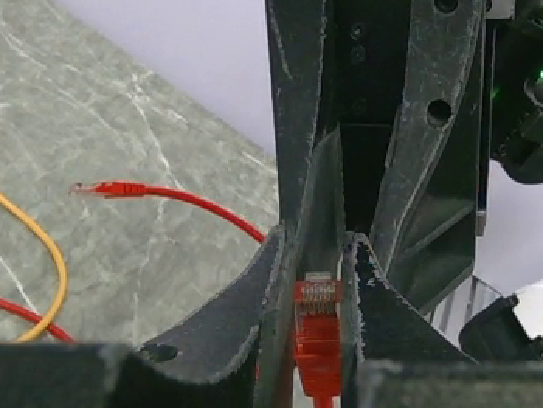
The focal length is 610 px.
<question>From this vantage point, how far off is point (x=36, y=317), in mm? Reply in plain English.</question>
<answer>About 481 millimetres.</answer>
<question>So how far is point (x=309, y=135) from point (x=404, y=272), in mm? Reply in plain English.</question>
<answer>My estimate is 50 millimetres.</answer>
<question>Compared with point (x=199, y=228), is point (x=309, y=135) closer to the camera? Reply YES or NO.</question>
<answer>YES</answer>
